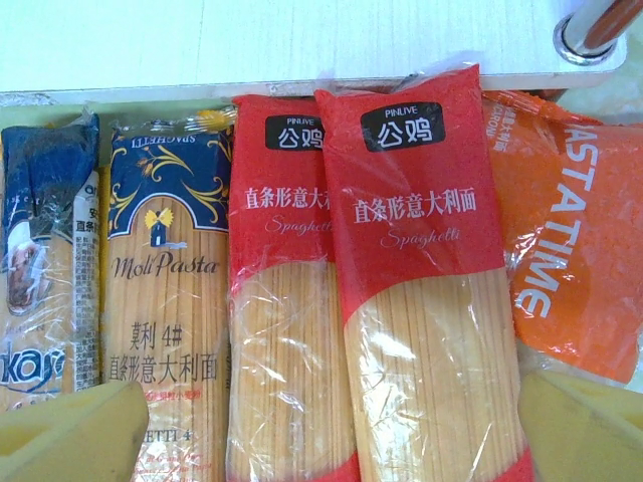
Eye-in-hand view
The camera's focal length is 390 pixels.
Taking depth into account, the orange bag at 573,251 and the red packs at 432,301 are 0.076 metres apart.
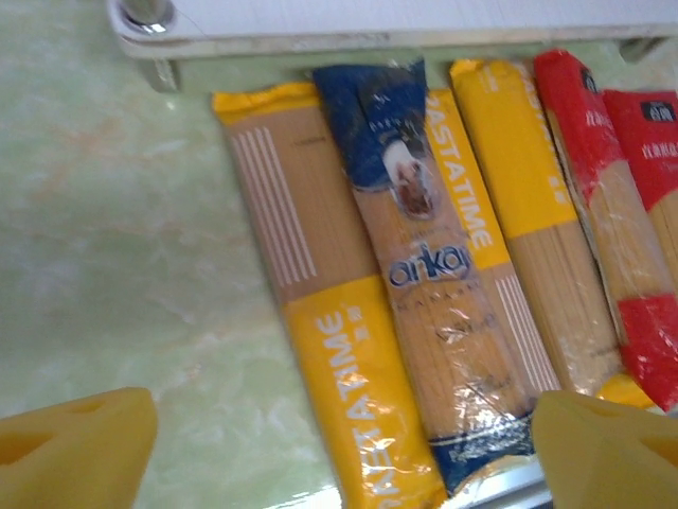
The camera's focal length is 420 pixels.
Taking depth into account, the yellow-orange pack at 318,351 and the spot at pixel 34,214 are 0.199 metres apart.
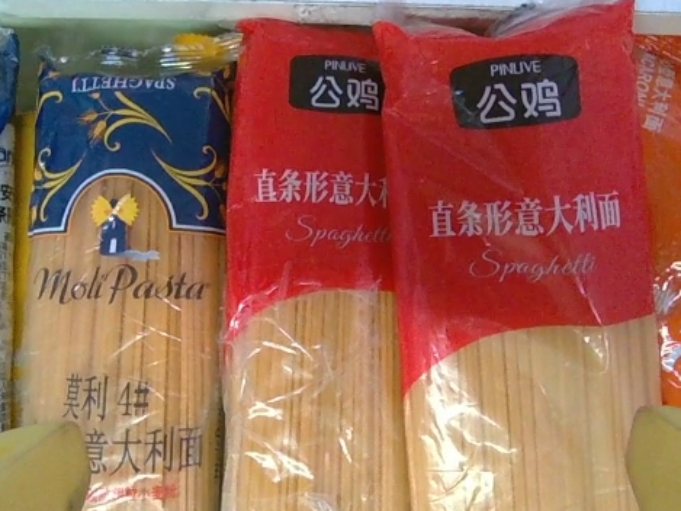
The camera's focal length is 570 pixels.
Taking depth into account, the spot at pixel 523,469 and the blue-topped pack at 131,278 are 0.147 metres apart.
